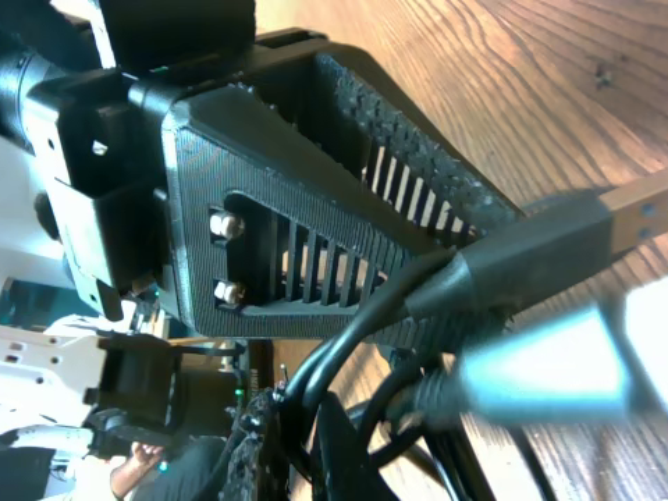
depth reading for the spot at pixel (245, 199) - 4.1 in
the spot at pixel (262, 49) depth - 5.1 in
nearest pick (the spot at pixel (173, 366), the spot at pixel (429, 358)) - The spot at pixel (429, 358)
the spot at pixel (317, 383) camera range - 3.4 in
